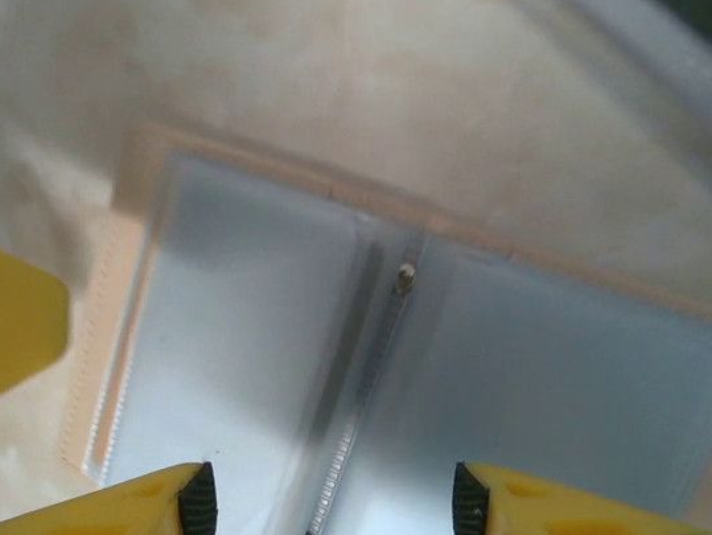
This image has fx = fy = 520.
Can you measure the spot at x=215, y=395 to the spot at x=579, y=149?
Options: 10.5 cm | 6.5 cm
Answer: 10.5 cm
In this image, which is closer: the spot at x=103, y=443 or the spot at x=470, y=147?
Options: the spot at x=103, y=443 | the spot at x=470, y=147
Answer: the spot at x=470, y=147
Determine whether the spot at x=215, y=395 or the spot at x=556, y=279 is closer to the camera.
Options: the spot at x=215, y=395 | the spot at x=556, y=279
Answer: the spot at x=556, y=279
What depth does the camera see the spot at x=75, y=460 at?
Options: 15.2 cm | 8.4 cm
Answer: 15.2 cm
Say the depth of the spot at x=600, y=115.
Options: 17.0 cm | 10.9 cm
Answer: 10.9 cm
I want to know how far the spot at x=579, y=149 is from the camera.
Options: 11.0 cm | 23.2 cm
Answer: 11.0 cm
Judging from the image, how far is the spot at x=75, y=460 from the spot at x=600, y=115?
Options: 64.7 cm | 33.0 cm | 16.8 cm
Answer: 16.8 cm
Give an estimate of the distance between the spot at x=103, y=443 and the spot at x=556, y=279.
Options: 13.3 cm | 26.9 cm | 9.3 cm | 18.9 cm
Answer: 13.3 cm
